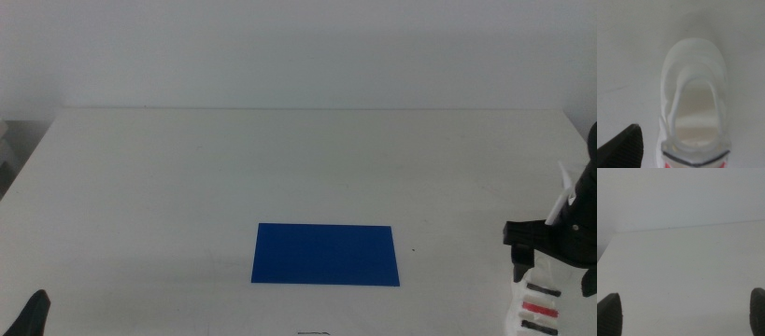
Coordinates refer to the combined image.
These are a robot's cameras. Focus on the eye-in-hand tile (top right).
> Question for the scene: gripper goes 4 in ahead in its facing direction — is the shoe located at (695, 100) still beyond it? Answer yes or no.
no
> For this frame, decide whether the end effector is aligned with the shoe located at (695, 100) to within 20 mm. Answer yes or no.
yes
